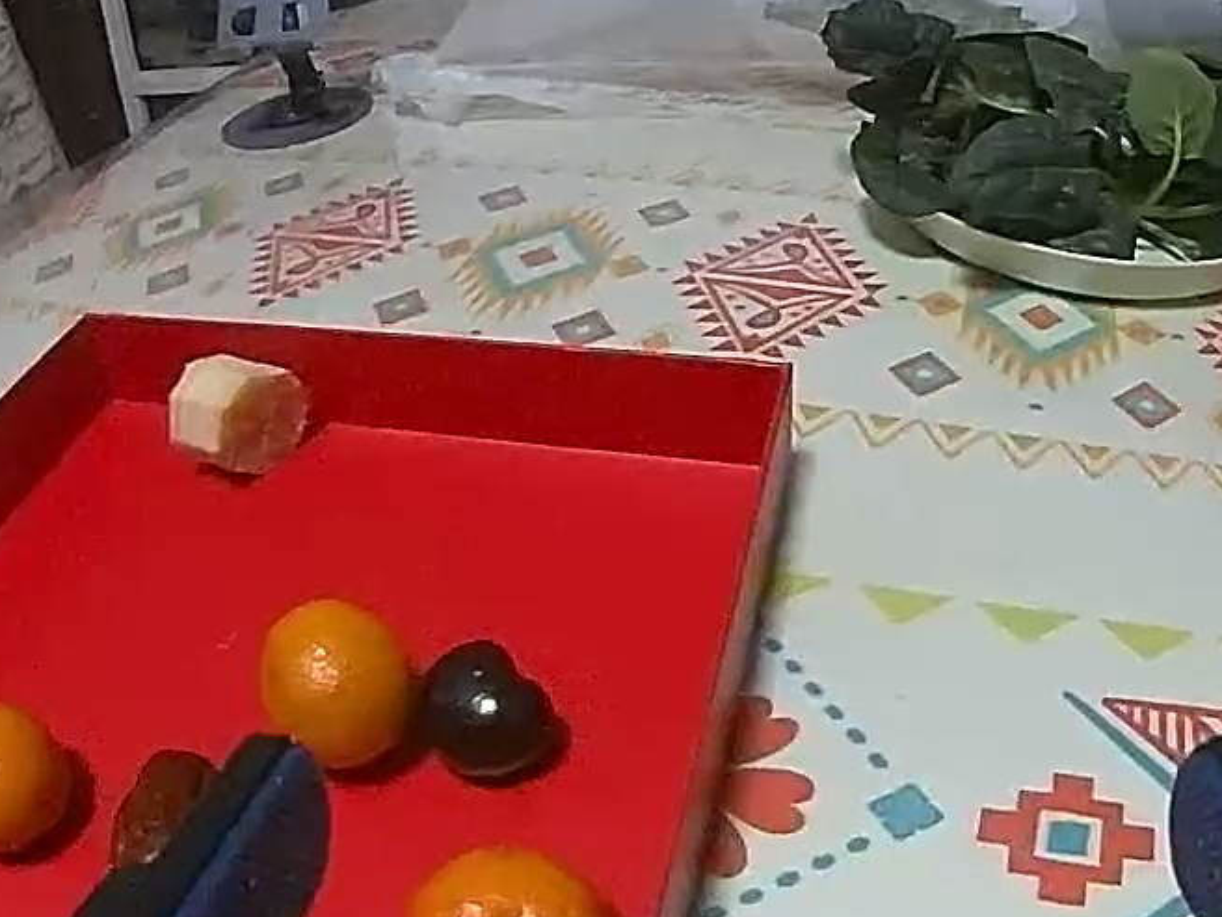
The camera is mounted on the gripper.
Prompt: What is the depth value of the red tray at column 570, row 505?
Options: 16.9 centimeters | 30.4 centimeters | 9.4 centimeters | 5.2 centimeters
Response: 30.4 centimeters

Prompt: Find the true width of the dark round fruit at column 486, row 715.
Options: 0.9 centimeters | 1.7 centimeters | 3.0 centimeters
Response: 3.0 centimeters

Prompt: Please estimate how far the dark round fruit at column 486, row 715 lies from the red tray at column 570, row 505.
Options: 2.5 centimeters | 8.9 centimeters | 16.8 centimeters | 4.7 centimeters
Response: 8.9 centimeters

